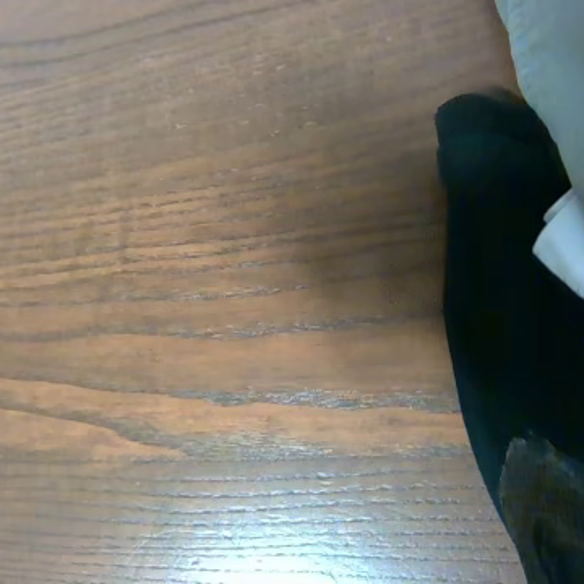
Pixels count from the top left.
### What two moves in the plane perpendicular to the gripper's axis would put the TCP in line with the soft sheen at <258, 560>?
0.007 m to the right, 0.099 m down

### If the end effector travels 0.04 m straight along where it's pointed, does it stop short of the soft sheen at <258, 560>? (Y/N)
Y

